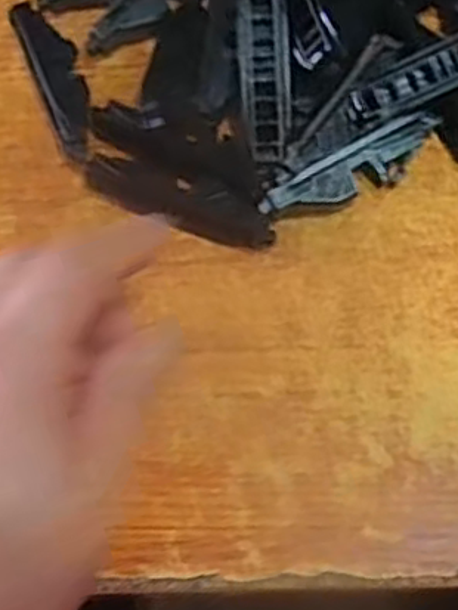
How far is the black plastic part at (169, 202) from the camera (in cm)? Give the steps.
Edges: (81, 168), (274, 237)
Real size: about 8.4 cm
Apparent size = sqrt((274 - 81)^2 + (237 - 168)^2) = 205 px
Focal length: about 870 px
Depth = focal length * real size / apparent size = 870 * 8.4 / 205 = 35.6 cm
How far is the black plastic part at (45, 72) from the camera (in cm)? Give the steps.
Edges: (26, 0), (88, 158)
Real size: about 7.3 cm
Apparent size = sqrt((88 - 26)^2 + (158 - 0)^2) = 170 px
Depth = focal length * real size / apparent size = 870 * 7.3 / 170 = 37.4 cm
